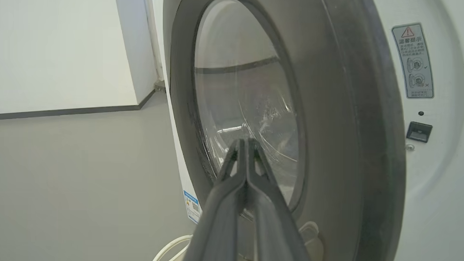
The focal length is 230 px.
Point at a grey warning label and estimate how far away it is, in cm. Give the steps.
Location: (413, 60)
Edges: (406, 25), (422, 97)
Apparent span = sqrt((422 - 406)^2 + (97 - 25)^2) = 74 px
Physical span: about 7.8 cm
Depth = focal length * physical span / apparent span = 230 * 7.8 / 74 = 24.2 cm
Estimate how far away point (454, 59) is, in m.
0.208
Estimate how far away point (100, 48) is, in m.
1.530
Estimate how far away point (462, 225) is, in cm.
23.3
